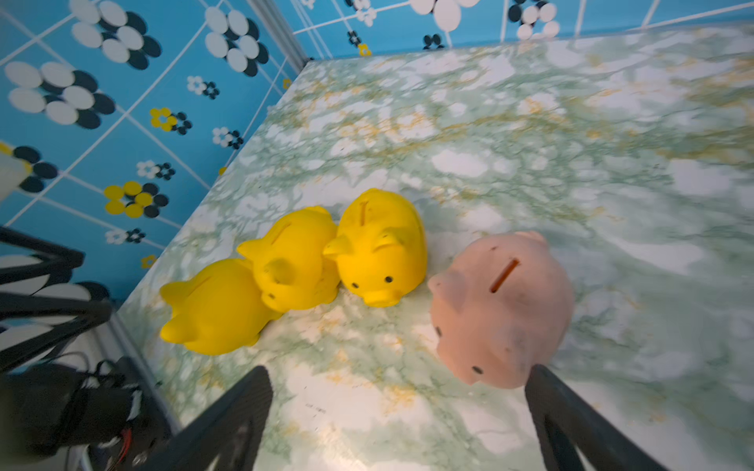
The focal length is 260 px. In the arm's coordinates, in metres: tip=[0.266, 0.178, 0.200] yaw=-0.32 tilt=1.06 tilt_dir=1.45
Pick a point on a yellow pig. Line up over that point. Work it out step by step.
Yellow pig: pixel (378, 247)
Where the gripper would land: (460, 399)
Offset right in the picture ≈ -0.047 m
Offset up in the picture ≈ 0.109 m
Picture right, in the arm's axes = (cos(yaw), sin(yaw)) = (cos(-0.32), sin(-0.32)) = (0.949, -0.315)
Picture up, in the arm's axes = (-sin(yaw), cos(yaw)) = (0.315, 0.949)
Move = offset right × picture right + offset up × picture up = -0.047 × (0.949, -0.315) + 0.109 × (0.315, 0.949) = (-0.010, 0.118) m
Target = tip + move = (0.266, 0.178) + (-0.010, 0.118) = (0.256, 0.296) m
Length of the move = √((-0.010)² + 0.118²) = 0.118 m
Already lined up (within 0.02 m)? 0.118 ≥ 0.02, so no
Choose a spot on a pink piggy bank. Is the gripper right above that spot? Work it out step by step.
Pink piggy bank: pixel (501, 311)
Where the gripper would land: (460, 399)
Offset right in the picture ≈ 0.045 m
Offset up in the picture ≈ 0.045 m
Picture right, in the arm's axes = (cos(yaw), sin(yaw)) = (cos(-0.32), sin(-0.32)) = (0.949, -0.315)
Picture up, in the arm's axes = (-sin(yaw), cos(yaw)) = (0.315, 0.949)
Move = offset right × picture right + offset up × picture up = 0.045 × (0.949, -0.315) + 0.045 × (0.315, 0.949) = (0.057, 0.029) m
Target = tip + move = (0.266, 0.178) + (0.057, 0.029) = (0.323, 0.207) m
Length of the move = √(0.057² + 0.029²) = 0.064 m
Lined up (within 0.02 m)? 0.064 ≥ 0.02, so no
